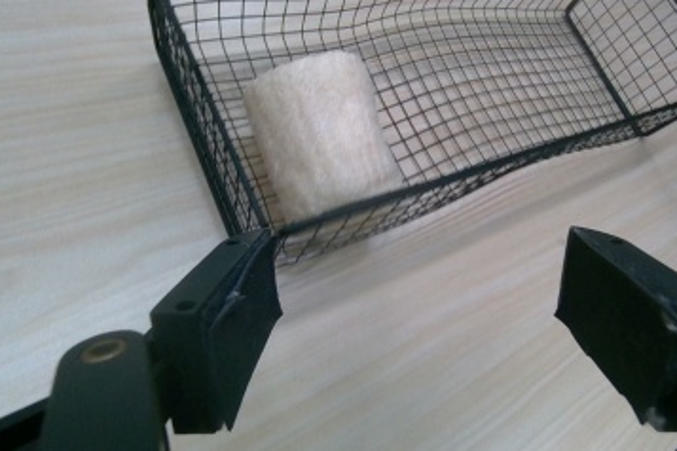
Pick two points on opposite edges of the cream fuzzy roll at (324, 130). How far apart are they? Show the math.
Physical size ≈ 5.7 cm
Endpoints: (261, 152), (376, 114)
Apparent size = √((376 - 261)² + (152 - 114)²) = 121 px
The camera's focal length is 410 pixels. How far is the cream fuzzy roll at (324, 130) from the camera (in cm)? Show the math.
Depth = focal length × physical size / apparent size = 410 × 5.7 / 121 = 19.3 cm
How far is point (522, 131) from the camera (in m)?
0.32
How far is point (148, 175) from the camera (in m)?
0.21
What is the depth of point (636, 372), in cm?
7.4
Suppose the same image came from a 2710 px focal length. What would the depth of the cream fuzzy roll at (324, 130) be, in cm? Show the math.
Depth = focal length × physical size / apparent size = 2710 × 5.7 / 121 = 127.7 cm
